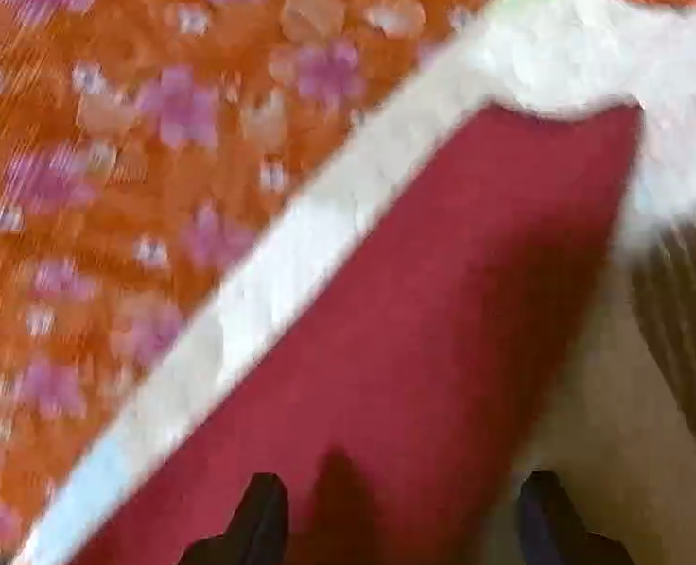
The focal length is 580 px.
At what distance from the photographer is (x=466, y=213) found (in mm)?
180

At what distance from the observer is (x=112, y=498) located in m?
0.214

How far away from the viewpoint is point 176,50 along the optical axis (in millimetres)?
205

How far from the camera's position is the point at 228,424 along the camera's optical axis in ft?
0.599

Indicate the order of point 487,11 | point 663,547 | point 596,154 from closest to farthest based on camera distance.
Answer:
point 663,547 → point 596,154 → point 487,11

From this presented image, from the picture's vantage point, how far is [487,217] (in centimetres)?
17.4

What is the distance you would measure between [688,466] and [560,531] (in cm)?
3.8

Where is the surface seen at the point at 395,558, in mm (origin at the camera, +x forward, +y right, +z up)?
(125, 10, -64)

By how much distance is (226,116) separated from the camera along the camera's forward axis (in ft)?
0.738

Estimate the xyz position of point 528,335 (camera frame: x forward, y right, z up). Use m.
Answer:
(0.142, 0.045, -0.013)

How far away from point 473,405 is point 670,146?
101 millimetres

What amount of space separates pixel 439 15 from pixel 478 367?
169 mm

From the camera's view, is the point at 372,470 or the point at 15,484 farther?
the point at 15,484

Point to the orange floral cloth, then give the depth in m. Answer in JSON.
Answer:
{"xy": [12, 49], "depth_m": 0.177}

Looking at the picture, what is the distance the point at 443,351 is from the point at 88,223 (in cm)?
15.2

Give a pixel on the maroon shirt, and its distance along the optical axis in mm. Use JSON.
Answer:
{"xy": [391, 351], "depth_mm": 164}

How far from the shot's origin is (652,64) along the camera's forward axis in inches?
7.28

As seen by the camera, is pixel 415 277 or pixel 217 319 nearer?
pixel 415 277

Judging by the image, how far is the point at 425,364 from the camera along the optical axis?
155mm
